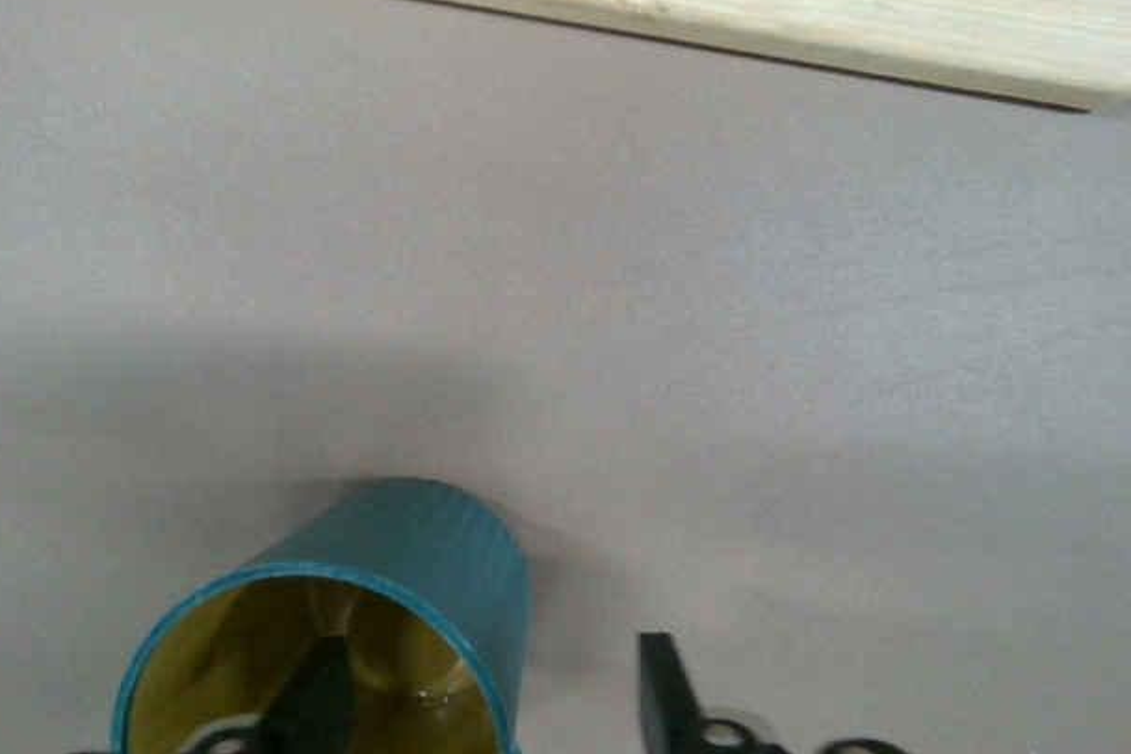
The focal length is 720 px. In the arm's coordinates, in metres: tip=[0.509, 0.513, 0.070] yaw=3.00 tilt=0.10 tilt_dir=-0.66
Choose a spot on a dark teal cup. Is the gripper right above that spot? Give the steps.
Dark teal cup: pixel (407, 604)
Where the gripper would land: (496, 656)
Gap right in the image ≈ -0.012 m
Gap up in the image ≈ 0.022 m
Image right, in the arm's axes = (cos(yaw), sin(yaw)) = (cos(3.00), sin(3.00)) = (-0.990, 0.141)
Image up, in the arm's axes = (-sin(yaw), cos(yaw)) = (-0.141, -0.990)
Move = gap right * image right + gap up * image up = -0.012 * (-0.990, 0.141) + 0.022 * (-0.141, -0.990) = (0.009, -0.023) m
Goal = tip + move = (0.509, 0.513) + (0.009, -0.023) = (0.518, 0.490) m
Distance to move = sqrt(0.009^2 + (-0.023)^2) = 0.025 m
Lined up (within 0.02 m)? 0.025 >= 0.02, so no
